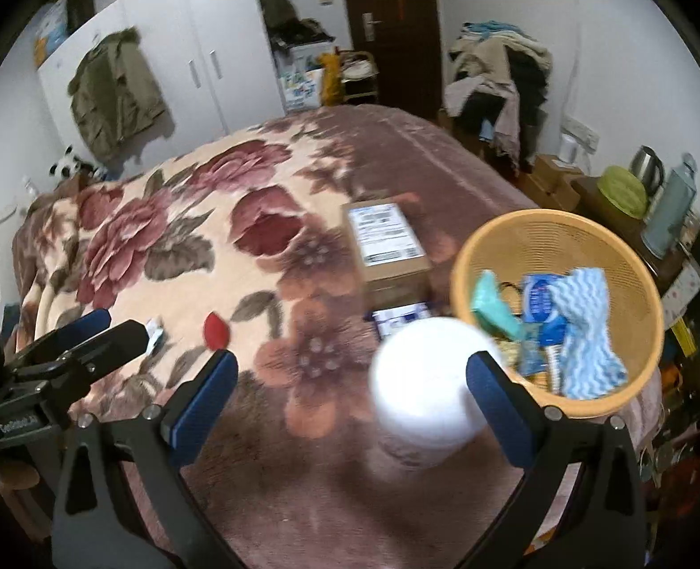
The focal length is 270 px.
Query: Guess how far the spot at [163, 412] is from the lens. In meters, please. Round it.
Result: Maybe 0.06 meters.
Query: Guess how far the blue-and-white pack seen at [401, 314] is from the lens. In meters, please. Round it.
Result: Maybe 0.34 meters.
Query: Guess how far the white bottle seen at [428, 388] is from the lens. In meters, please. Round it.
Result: Maybe 0.16 meters.
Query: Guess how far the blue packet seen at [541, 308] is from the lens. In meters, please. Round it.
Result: Maybe 0.28 meters.
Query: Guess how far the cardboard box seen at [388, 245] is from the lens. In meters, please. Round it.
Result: Maybe 0.35 meters.
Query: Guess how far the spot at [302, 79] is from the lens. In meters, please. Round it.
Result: Maybe 1.30 meters.
